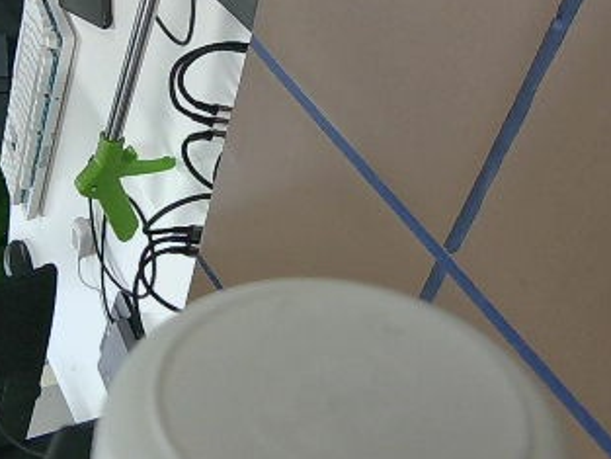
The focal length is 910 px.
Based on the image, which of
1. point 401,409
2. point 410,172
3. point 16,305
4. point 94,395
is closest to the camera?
point 401,409

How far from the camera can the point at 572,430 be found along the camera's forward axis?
0.509 metres

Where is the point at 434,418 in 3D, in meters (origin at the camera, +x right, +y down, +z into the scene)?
(0.015, 0.022, 0.110)

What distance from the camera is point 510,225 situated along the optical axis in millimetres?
510

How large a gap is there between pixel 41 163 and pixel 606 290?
1060mm

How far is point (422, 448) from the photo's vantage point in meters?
0.106

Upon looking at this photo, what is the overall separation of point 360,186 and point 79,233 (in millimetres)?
751

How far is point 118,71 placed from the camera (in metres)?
1.077

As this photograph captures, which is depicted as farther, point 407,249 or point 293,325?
point 407,249

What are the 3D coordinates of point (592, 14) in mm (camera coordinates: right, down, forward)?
(134, -101, 431)

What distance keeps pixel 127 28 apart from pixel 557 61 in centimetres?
67.6

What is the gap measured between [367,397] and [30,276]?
0.921m

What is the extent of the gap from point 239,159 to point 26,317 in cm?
42.0

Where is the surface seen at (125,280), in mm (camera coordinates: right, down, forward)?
(-235, 67, 1186)

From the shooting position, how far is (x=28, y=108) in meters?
1.334

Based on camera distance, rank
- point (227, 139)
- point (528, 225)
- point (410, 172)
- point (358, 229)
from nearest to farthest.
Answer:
point (528, 225) < point (410, 172) < point (358, 229) < point (227, 139)

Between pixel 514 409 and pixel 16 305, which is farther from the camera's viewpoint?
pixel 16 305

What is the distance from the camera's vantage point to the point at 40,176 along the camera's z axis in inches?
54.85

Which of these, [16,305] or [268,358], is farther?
[16,305]

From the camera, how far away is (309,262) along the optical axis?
0.687m

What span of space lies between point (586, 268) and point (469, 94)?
0.367ft

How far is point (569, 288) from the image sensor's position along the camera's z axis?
1.597 ft

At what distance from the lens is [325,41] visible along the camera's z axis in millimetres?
606
